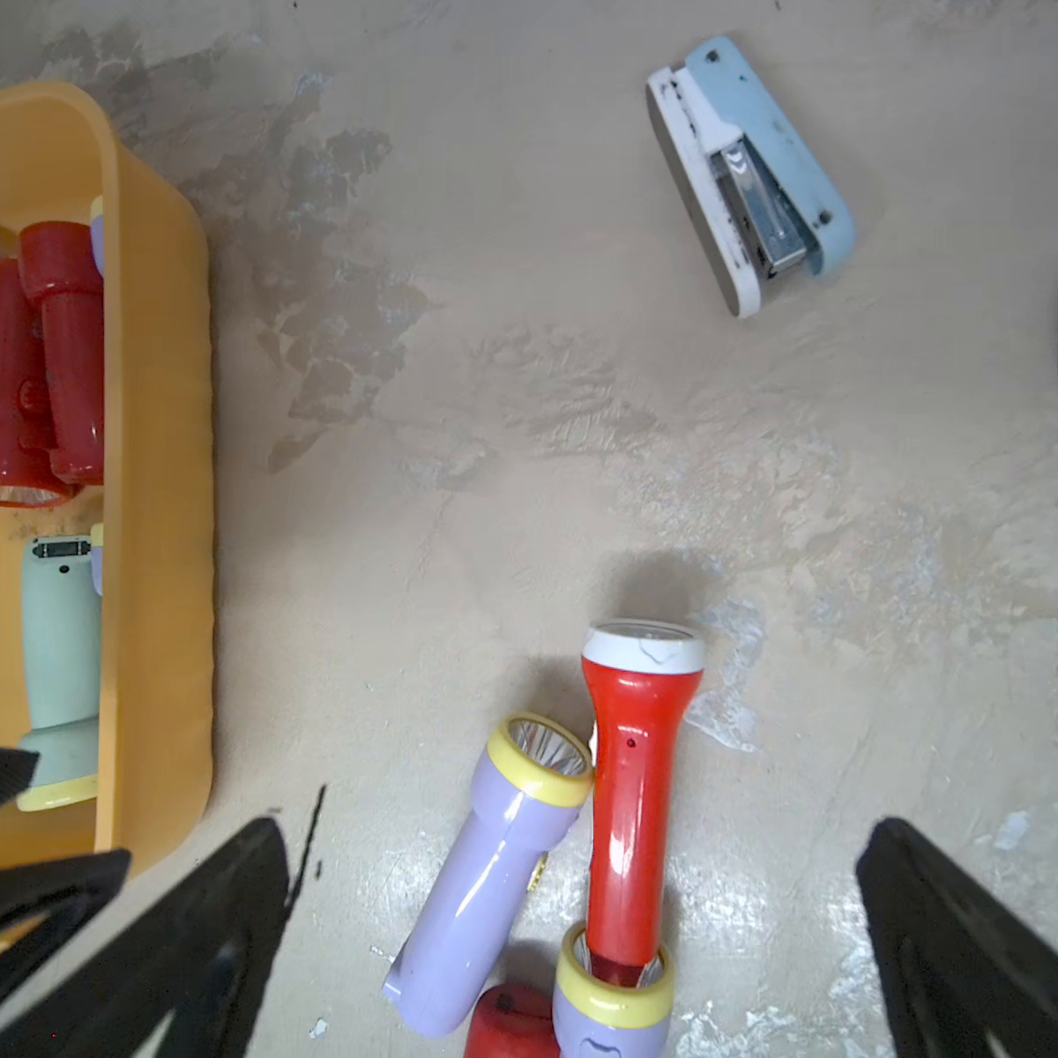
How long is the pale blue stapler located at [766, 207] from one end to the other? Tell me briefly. About 94 mm, I think.
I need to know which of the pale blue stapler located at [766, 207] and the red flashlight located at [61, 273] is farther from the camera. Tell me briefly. My answer is the red flashlight.
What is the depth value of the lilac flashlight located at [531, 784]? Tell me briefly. Estimated at 227 mm.
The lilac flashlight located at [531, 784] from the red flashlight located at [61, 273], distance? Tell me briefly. Around 326 mm, point to point.
